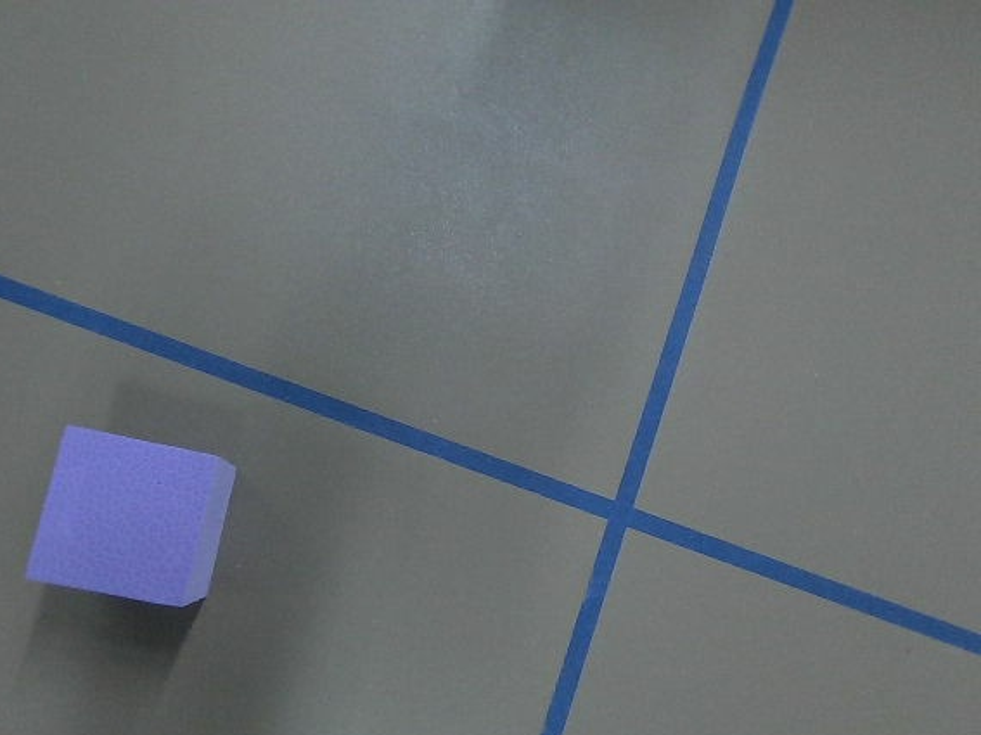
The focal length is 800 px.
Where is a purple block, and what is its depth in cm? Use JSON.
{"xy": [137, 509], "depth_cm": 31.3}
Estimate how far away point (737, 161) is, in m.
0.430
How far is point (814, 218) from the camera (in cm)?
43.1
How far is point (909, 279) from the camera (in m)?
0.433
